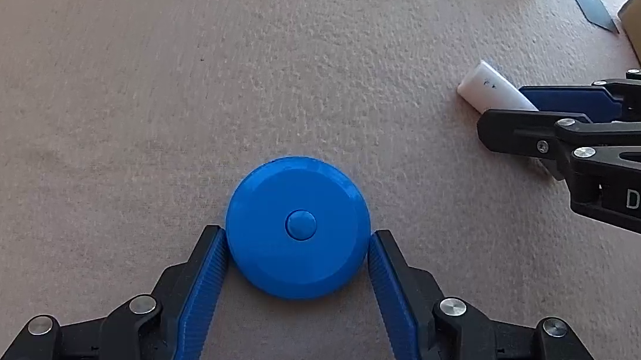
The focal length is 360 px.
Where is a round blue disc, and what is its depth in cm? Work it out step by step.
Location: (297, 226)
Edge pixels: (225, 227), (370, 227)
Span in the image = 370 - 225 = 145 px
True span ≈ 4.9 cm
Distance = focal length · true span / span in the image = 360 · 4.9 / 145 = 12.2 cm
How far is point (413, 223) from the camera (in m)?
0.137
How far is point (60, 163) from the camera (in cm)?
13.0
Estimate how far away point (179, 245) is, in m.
0.125
